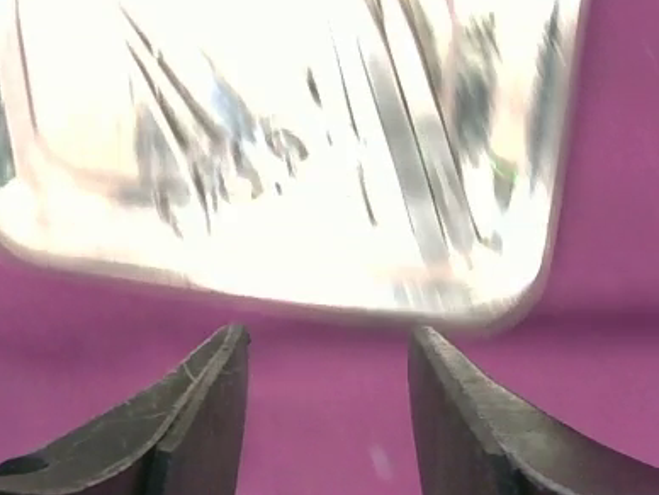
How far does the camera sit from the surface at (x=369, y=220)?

24.8 cm.

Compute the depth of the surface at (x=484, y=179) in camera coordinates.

23.0 cm.

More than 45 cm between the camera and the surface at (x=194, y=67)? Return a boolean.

False

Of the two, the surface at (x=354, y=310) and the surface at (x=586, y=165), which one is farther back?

The surface at (x=354, y=310).

